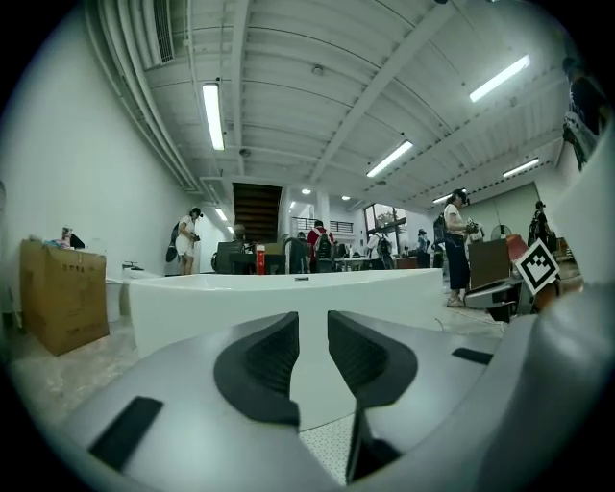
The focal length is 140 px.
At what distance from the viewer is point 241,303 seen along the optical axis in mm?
332

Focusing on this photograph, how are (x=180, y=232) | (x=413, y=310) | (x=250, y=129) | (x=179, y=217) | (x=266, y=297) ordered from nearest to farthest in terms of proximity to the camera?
(x=266, y=297) → (x=413, y=310) → (x=250, y=129) → (x=180, y=232) → (x=179, y=217)

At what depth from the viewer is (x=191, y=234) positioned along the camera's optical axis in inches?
92.09

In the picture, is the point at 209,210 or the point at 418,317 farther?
the point at 209,210

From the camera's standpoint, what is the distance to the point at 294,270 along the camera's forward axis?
324.8 centimetres

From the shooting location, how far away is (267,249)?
2.87 metres

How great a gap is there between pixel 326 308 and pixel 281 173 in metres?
3.51

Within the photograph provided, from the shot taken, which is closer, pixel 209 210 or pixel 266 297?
pixel 266 297

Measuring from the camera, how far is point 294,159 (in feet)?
9.39

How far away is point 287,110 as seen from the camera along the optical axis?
5.610 feet

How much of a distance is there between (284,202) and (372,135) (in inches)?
95.67

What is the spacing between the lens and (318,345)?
379 mm

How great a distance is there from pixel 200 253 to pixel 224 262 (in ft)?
7.21

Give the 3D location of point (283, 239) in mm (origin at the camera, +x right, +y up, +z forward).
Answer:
(-570, 88, 3129)

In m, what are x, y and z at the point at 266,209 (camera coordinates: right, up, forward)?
(-1.274, 1.022, 4.098)

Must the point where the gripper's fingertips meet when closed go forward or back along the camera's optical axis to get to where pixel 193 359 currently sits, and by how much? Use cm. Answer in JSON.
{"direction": "back", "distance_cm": 5.7}

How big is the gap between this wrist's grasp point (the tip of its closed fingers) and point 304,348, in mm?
356

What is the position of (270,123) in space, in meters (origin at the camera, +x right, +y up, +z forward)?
(-0.640, 1.949, 1.910)

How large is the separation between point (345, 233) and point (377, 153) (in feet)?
10.31

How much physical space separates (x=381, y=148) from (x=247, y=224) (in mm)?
4008

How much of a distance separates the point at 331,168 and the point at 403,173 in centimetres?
185.3

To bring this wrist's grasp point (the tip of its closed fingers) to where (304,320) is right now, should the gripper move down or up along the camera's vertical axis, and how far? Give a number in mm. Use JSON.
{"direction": "down", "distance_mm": 162}

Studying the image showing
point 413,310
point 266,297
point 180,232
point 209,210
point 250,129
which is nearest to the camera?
point 266,297

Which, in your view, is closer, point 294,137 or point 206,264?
point 294,137

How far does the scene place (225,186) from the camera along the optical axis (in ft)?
10.49

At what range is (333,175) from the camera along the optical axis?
11.319 feet

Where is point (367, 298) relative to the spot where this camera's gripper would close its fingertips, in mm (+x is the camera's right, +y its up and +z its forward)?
(188, -134, 350)
